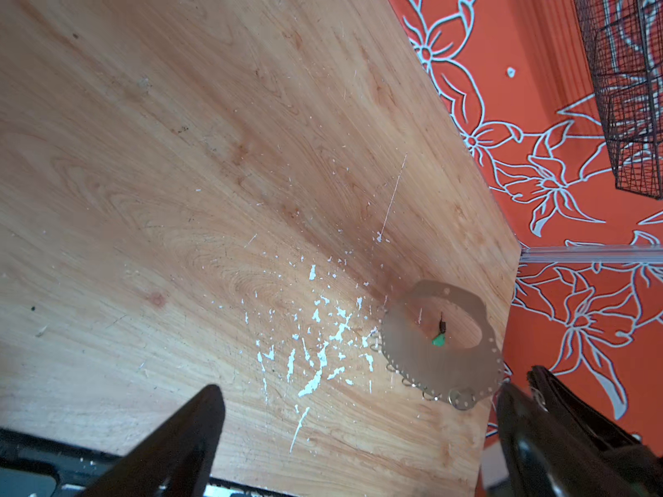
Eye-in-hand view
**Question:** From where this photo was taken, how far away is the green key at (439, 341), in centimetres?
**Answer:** approx. 55.9 cm

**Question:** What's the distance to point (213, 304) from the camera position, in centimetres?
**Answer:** approx. 31.7 cm

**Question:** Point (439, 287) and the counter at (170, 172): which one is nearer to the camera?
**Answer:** the counter at (170, 172)

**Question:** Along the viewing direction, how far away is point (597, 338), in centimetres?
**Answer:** approx. 67.9 cm

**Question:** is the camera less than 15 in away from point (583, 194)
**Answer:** no

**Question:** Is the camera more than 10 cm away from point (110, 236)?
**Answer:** yes

